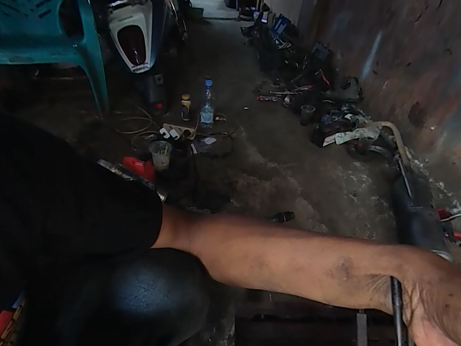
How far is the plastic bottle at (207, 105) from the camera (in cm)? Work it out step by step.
Edges: (209, 78), (205, 128)
Real span: about 24.7 cm
Apparent span = sqrt((209 - 205)^2 + (128 - 78)^2) = 50 px
Focal length: about 250 px
Distance from the camera = focal length * real span / apparent span = 250 * 24.7 / 50 = 123.5 cm
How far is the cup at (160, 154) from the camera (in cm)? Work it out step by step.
Edges: (160, 140), (160, 169)
Real span: about 11.7 cm
Apparent span = 169 - 140 = 29 px
Distance from the camera = focal length * real span / apparent span = 250 * 11.7 / 29 = 100.9 cm
